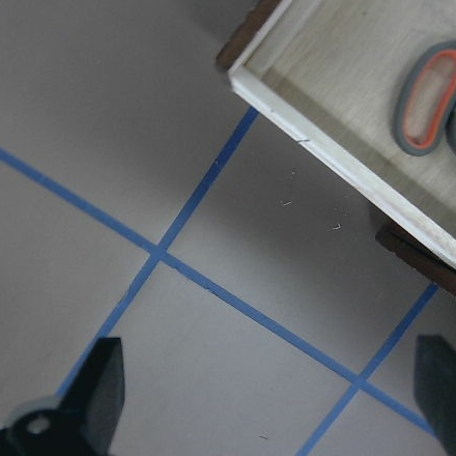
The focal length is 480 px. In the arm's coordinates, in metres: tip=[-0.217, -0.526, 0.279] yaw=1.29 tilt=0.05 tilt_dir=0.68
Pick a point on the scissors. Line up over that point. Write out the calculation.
Scissors: at (455, 90)
Where the gripper would land: (231, 231)
Gap right in the picture ≈ 0.136 m
Gap up in the picture ≈ 0.110 m
Picture right, in the arm's axes = (cos(yaw), sin(yaw)) = (cos(1.29), sin(1.29)) = (0.277, 0.961)
Picture up, in the arm's axes = (-sin(yaw), cos(yaw)) = (-0.961, 0.277)
Move = gap right · picture right + gap up · picture up = 0.136 · (0.277, 0.961) + 0.110 · (-0.961, 0.277) = (-0.068, 0.161) m
Target = tip + move = (-0.217, -0.526) + (-0.068, 0.161) = (-0.285, -0.365) m
Distance to move = √((-0.068)² + 0.161²) = 0.175 m
Already lined up (within 0.02 m)? 0.175 ≥ 0.02, so no
